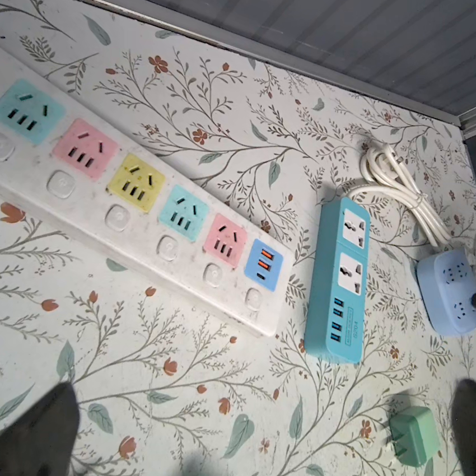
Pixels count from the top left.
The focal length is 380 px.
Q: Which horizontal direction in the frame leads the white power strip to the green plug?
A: right
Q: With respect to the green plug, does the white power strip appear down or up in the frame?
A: up
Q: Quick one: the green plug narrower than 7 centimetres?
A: yes
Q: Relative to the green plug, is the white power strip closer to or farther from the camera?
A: closer
